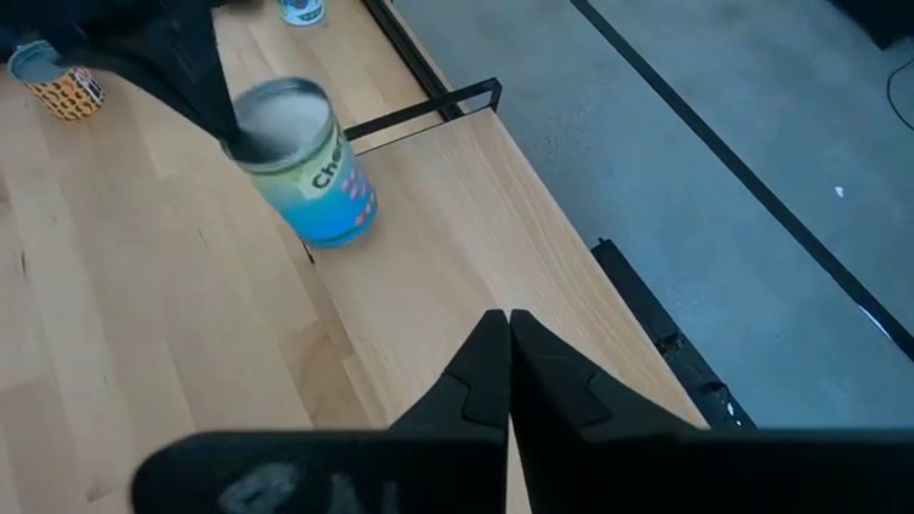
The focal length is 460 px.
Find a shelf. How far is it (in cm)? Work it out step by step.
Location: (429, 271)
Endpoints: (378, 396), (589, 252)
Size in the image = √((589 - 378)² + (396 - 252)²) = 255 px
Actual size ≈ 19.2 cm
Depth = focal length · actual size / size in the image = 460 · 19.2 / 255 = 34.6 cm
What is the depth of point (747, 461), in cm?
3.3
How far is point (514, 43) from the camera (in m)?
1.846
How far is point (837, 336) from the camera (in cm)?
143.7
